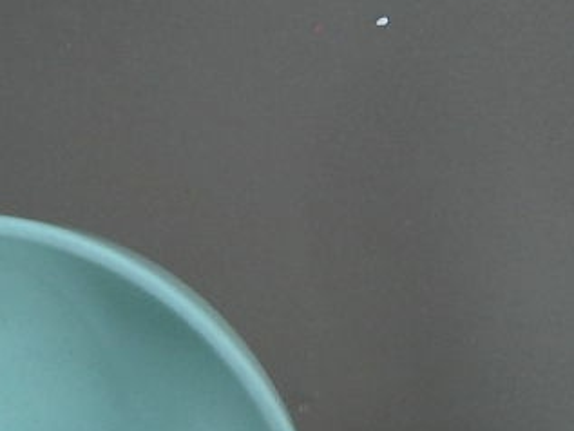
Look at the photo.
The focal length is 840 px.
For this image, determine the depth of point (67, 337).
approx. 19.9 cm
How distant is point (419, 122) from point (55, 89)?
approx. 11.8 cm
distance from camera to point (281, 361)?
approx. 27.0 cm
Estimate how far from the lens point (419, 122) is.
approx. 25.6 cm
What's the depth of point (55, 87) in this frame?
approx. 27.0 cm
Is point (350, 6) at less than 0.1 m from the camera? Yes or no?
no
